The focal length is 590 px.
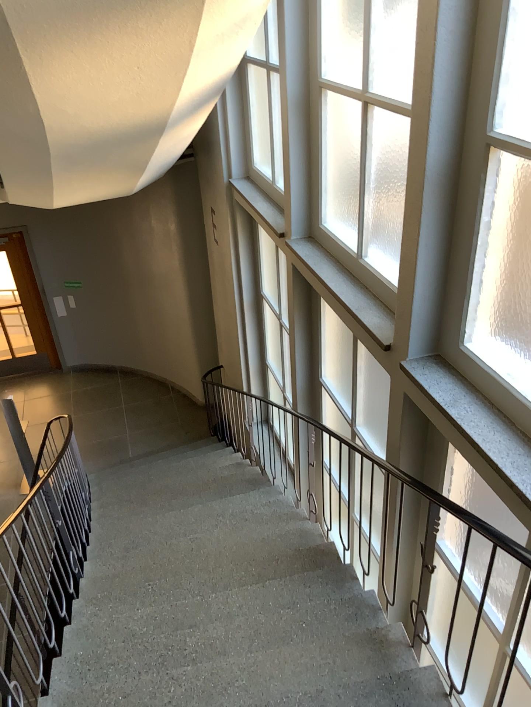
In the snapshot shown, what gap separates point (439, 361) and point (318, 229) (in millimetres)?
1582

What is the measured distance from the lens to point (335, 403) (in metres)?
4.28

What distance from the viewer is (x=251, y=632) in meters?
2.84

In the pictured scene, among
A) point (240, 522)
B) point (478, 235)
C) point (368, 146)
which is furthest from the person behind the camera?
point (240, 522)

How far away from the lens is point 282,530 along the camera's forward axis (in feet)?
13.7

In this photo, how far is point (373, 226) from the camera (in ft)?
10.2

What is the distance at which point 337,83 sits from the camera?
3.21 m

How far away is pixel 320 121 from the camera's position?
3.59 meters

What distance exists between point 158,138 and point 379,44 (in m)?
1.89

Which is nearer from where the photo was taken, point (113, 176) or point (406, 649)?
point (406, 649)

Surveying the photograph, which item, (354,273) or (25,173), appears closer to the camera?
(354,273)

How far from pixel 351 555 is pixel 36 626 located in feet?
5.57

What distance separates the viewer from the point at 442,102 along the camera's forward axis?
2.15m

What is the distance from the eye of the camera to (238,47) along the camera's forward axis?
3.16m

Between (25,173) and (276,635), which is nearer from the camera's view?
(276,635)

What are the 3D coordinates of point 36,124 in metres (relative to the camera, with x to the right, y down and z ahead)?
(-1.31, -1.28, 3.40)

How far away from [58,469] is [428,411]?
8.57 ft

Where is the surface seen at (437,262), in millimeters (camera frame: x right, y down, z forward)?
(729, -353, 2492)

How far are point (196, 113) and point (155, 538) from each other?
3.01 m

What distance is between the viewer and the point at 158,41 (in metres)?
2.65

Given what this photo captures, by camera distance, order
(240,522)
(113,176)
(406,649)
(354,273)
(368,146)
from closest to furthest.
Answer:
(406,649), (368,146), (354,273), (240,522), (113,176)

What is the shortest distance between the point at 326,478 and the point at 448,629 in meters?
1.80

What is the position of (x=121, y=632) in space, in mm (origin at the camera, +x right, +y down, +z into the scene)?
(-721, 1450, 2982)
